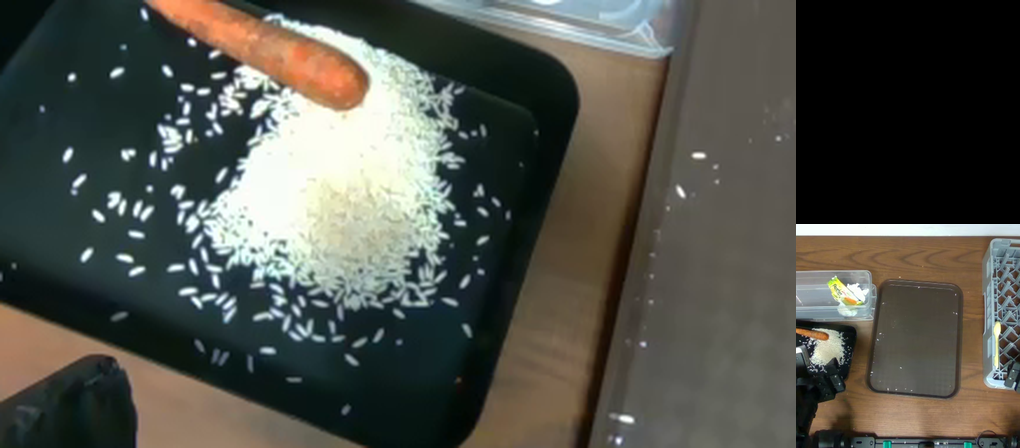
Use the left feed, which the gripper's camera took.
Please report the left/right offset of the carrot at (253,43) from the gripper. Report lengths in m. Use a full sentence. I need to move sideways to line up with the carrot at (253,43), and the move is 0.106 m to the left.
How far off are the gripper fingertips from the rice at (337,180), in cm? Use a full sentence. The distance separating the rice at (337,180) from the fingertips is 26.8 cm.
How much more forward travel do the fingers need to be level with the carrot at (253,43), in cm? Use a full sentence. Along the tool axis, the carrot at (253,43) sits beyond the tool tip by 26.5 cm.
